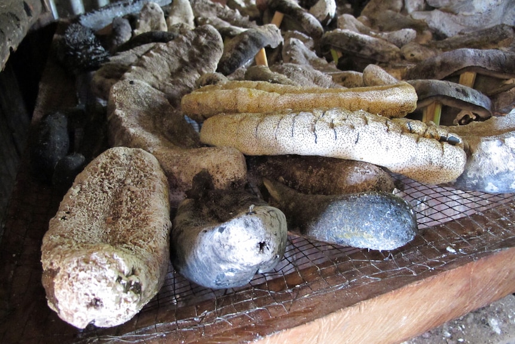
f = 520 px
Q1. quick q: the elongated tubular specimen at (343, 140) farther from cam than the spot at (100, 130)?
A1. No.

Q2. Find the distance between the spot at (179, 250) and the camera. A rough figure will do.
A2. 48 centimetres.

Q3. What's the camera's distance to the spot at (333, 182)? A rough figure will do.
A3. 54 centimetres.

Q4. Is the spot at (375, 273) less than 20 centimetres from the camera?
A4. No.

